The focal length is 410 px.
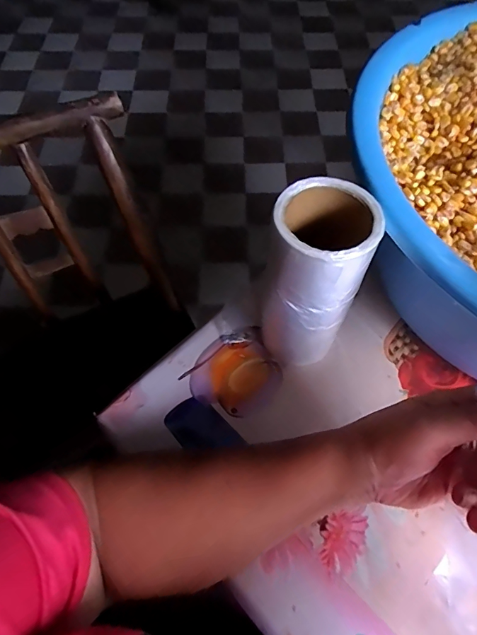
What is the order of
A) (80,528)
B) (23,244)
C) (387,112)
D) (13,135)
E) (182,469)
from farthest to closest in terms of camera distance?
1. (23,244)
2. (13,135)
3. (387,112)
4. (182,469)
5. (80,528)

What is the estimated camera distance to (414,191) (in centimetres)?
32.4

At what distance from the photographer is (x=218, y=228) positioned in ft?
3.88

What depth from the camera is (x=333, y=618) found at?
1.012 ft

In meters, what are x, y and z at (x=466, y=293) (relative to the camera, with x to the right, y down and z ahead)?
(0.143, -0.015, 0.256)

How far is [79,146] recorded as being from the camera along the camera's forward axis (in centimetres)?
139.2

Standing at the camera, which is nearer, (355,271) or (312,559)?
(355,271)

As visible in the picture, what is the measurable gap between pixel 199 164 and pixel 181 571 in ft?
4.35

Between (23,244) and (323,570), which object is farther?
(23,244)

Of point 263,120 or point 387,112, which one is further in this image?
point 263,120

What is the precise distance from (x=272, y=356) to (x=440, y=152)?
9.80 inches

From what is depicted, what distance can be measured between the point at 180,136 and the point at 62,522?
4.611 feet

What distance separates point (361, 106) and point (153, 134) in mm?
1205

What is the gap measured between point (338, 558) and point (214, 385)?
0.18 meters

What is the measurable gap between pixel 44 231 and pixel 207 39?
5.031 ft

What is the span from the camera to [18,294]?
104.1 centimetres

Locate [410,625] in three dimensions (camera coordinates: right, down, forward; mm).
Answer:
(129, 231, 306)

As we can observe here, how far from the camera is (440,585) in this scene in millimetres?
316

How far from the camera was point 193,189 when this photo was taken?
1281 mm

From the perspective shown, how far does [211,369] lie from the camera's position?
0.41m

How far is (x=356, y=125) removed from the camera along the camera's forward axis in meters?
0.33

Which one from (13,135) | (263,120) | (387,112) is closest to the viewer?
(387,112)

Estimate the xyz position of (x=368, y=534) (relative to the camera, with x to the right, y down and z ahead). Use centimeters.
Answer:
(10.7, 17.9, 33.6)
